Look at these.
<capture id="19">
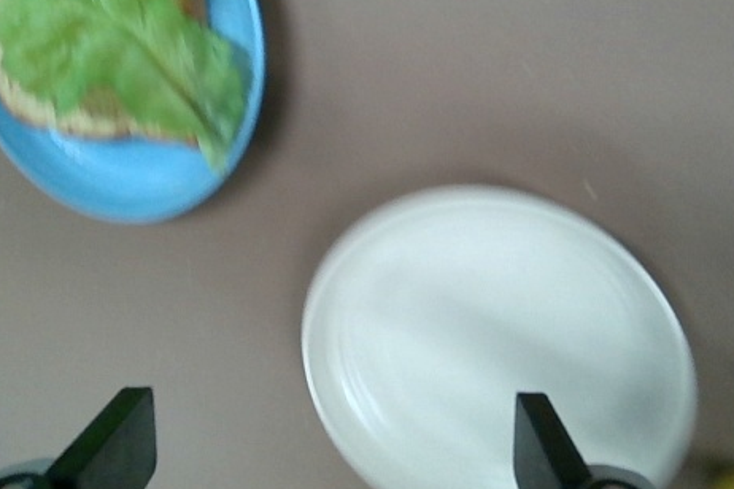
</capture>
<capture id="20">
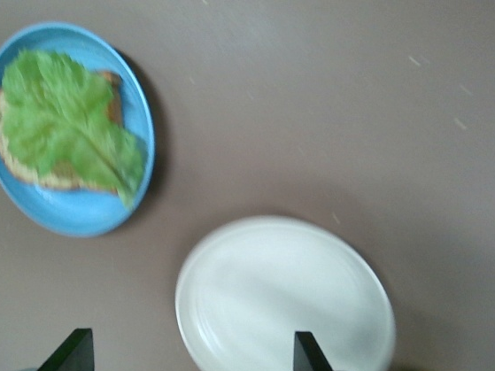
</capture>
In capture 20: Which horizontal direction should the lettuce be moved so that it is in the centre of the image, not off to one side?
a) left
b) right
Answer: b
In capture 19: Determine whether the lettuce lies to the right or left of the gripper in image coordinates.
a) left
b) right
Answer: a
